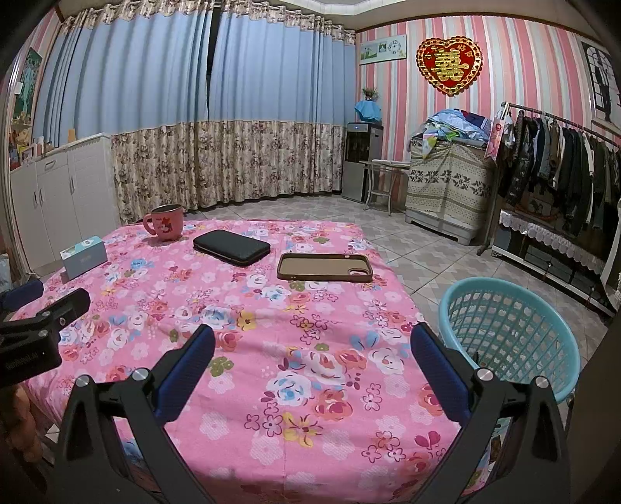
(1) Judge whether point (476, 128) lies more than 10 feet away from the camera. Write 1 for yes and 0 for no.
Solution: 0
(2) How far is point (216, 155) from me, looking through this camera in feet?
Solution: 7.1
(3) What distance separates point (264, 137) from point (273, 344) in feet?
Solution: 8.6
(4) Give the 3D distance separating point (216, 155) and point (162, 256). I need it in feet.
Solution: 7.1
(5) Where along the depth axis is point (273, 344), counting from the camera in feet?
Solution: 0.7
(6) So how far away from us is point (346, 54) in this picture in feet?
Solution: 7.9
